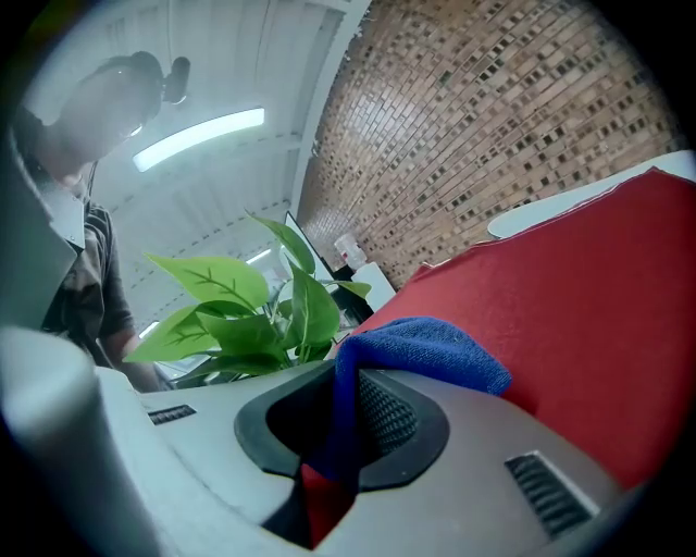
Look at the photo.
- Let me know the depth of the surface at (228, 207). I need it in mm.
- Roughly 2422 mm
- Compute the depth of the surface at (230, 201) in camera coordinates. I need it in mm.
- Roughly 2334 mm
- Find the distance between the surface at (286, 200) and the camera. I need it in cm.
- Roughly 342.3 cm
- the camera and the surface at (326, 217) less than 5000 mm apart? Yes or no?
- Yes
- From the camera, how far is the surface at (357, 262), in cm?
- Roughly 207.0 cm
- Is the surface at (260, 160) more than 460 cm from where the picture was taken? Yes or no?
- No
